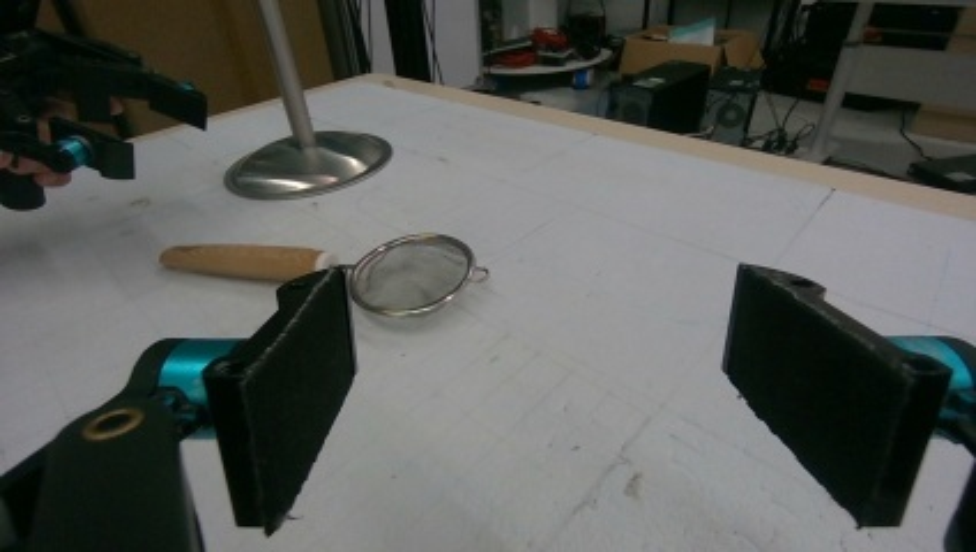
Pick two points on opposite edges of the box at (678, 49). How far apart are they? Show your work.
Real size ≈ 67.9 cm
Edges: (622, 51), (757, 47)
Apparent size = √((757 - 622)² + (51 - 47)²) = 135 px
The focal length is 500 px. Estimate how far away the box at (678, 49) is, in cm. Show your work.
Depth = focal length × real size / apparent size = 500 × 67.9 / 135 = 251.5 cm
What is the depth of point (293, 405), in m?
0.073
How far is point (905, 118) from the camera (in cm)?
221.4
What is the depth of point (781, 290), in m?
0.085
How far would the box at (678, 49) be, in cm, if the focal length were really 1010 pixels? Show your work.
Depth = focal length × real size / apparent size = 1010 × 67.9 / 135 = 508.0 cm
